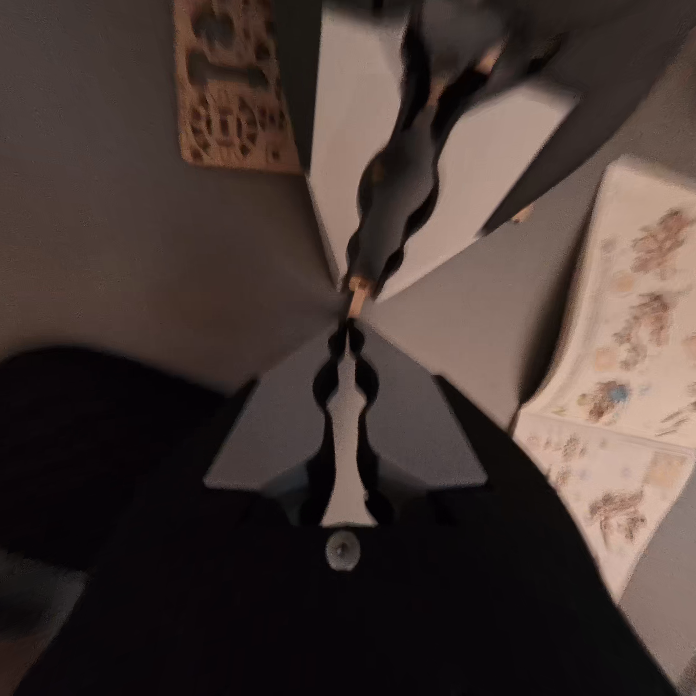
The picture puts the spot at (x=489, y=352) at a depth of 7 inches.
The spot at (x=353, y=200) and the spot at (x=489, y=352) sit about 5 inches from each other.
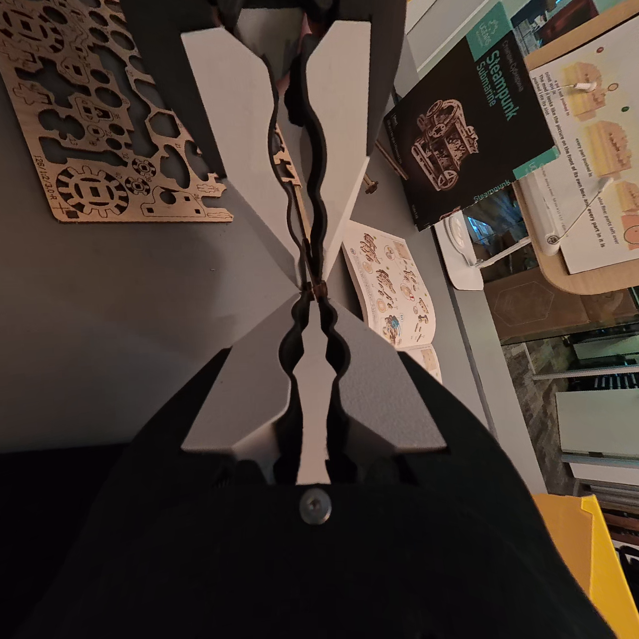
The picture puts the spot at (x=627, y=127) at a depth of 13 inches.
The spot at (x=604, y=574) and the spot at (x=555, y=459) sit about 149 inches from each other.
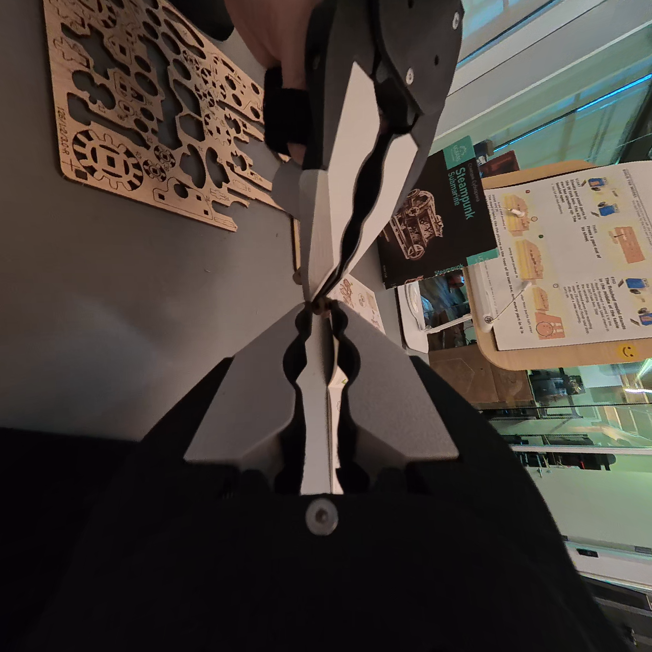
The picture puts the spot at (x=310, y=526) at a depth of 2 inches.
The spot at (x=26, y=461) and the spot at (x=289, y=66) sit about 7 inches from each other.
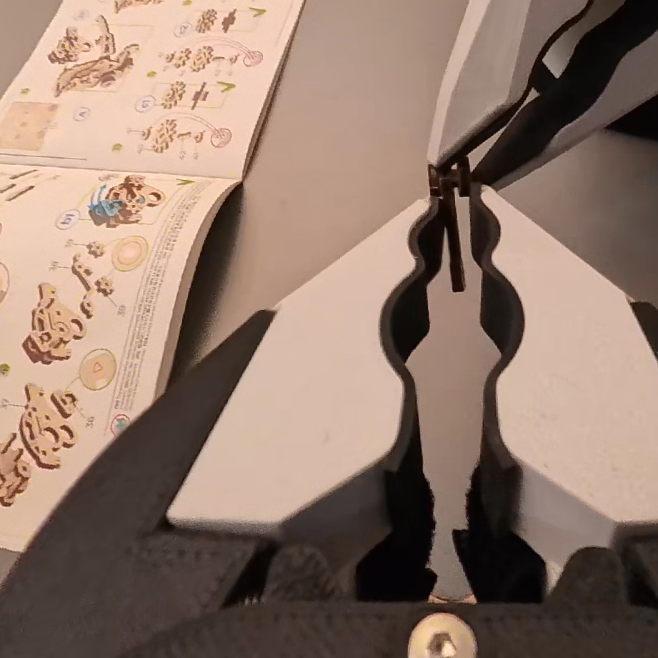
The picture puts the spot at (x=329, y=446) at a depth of 3 inches.
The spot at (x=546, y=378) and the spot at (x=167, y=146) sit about 9 inches from each other.
